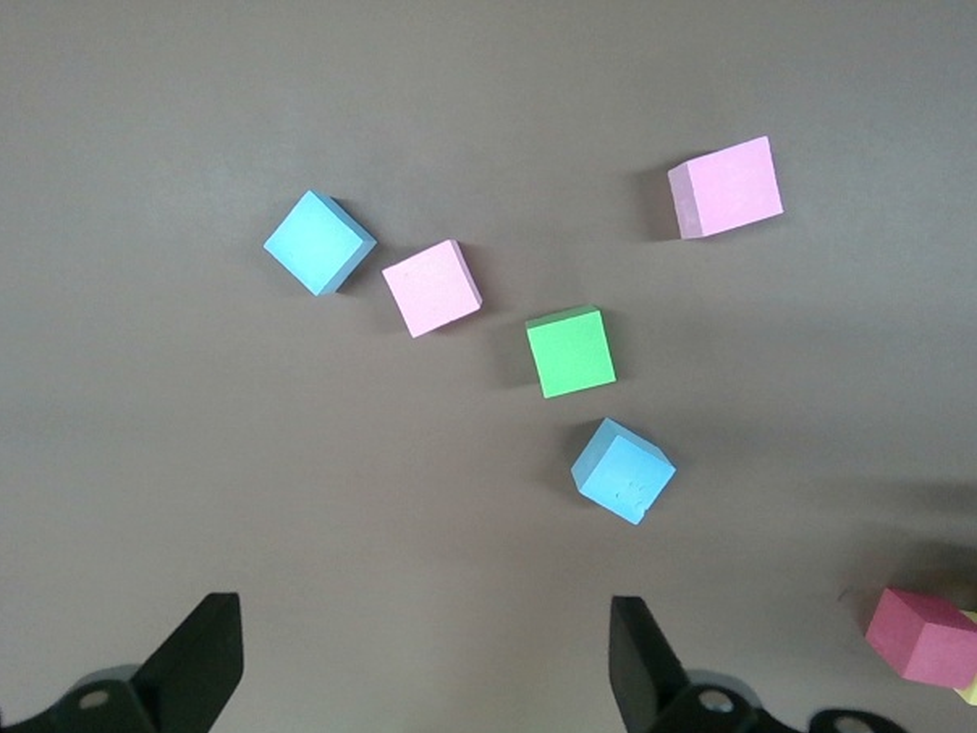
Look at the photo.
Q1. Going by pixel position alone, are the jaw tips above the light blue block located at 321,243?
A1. No.

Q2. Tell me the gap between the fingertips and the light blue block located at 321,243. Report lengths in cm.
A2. That's about 40.3cm.

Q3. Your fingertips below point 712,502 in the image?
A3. Yes.

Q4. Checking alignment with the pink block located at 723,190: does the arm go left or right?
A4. From what I can see, right.

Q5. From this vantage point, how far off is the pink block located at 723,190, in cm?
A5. I'd say 48.0cm.

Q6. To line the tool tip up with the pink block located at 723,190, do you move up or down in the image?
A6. Camera frame says up.

